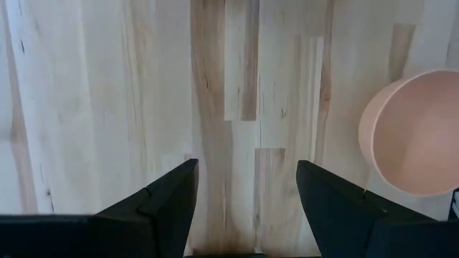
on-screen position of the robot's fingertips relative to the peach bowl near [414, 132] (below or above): Below.
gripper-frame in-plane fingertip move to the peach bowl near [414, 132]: 10.3 inches to the right; 2.5 inches down.
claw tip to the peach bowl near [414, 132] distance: 13.8 inches.
